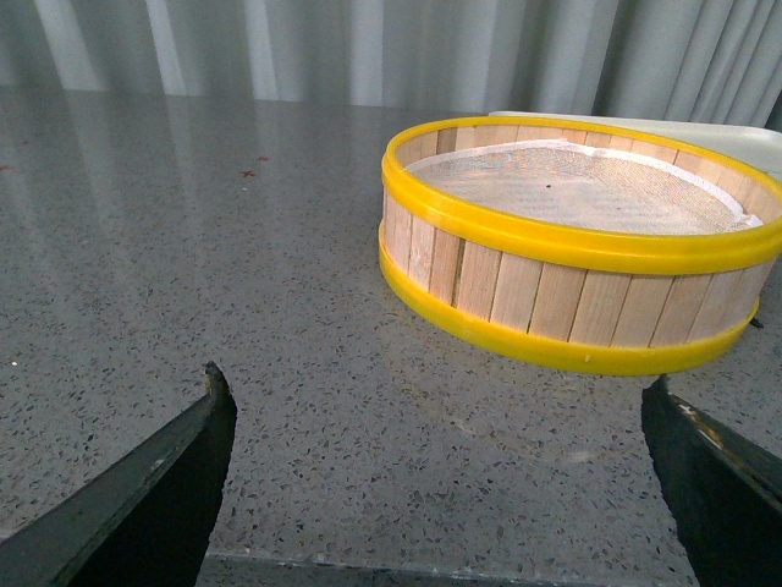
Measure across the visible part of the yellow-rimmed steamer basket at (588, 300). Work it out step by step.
Physical size: about 18.4 cm
Edges: (384, 218), (767, 273)
Size in pixels = sqrt((767 - 384)^2 + (273 - 218)^2) = 387 px
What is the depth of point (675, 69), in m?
0.680
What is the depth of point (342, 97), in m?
0.759
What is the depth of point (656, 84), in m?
0.690
